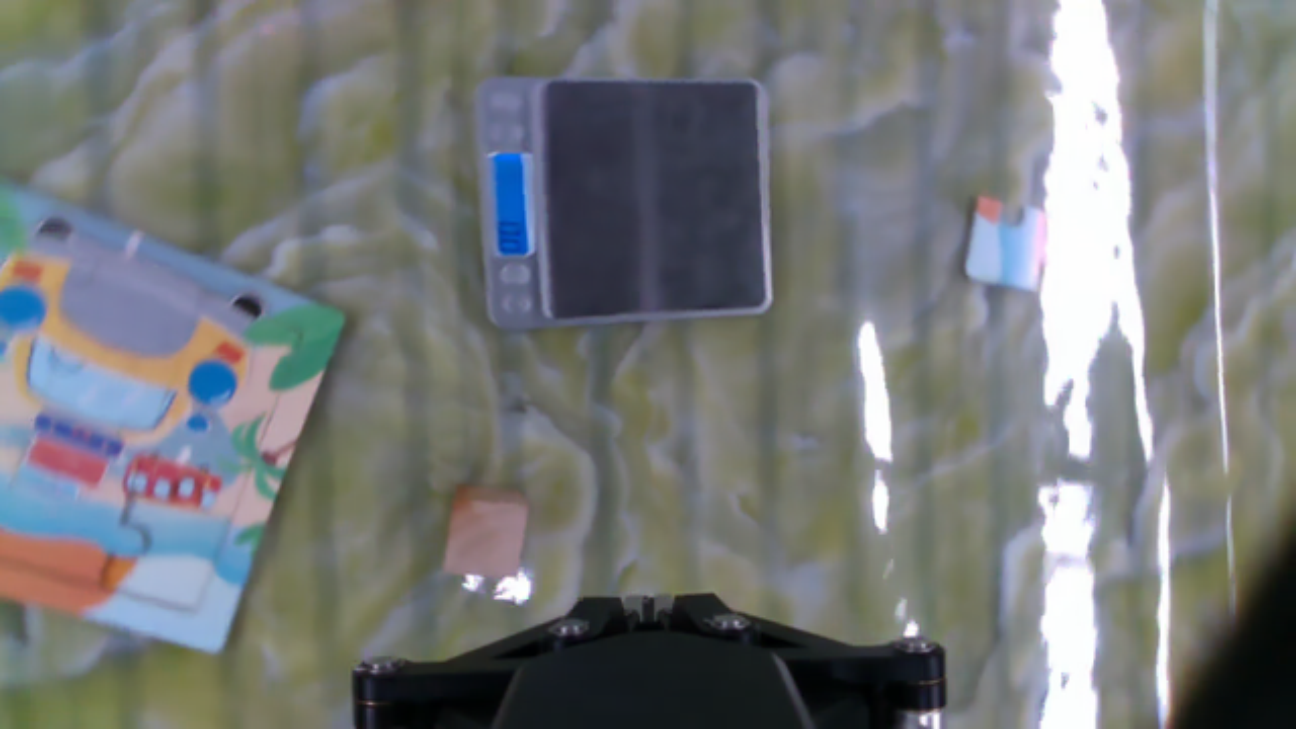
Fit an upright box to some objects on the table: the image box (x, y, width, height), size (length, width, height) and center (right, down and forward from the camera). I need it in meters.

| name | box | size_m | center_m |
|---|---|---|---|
| brown wooden block | [443, 486, 86, 93] | [0.034, 0.031, 0.028] | [-0.070, 0.071, 0.396] |

